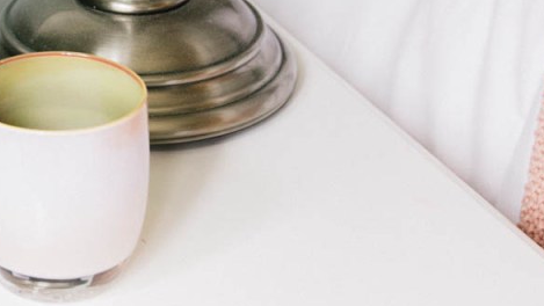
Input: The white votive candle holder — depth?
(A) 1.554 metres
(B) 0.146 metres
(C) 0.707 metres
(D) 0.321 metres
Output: C
